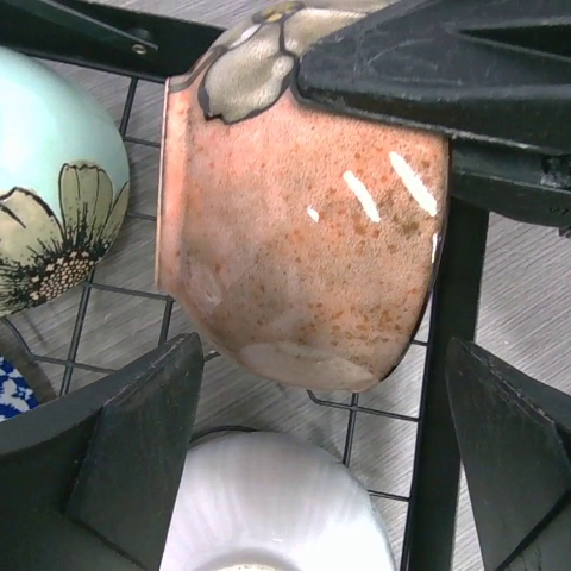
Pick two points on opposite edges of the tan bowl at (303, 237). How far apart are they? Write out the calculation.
Real span ~ 7.2 cm
Opposite edges: (160, 184), (447, 200)
Span in pixels = sqrt((447 - 160)**2 + (200 - 184)**2) = 287 px
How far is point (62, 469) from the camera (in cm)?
7.3
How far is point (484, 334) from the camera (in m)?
0.273
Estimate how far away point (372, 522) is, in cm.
19.6
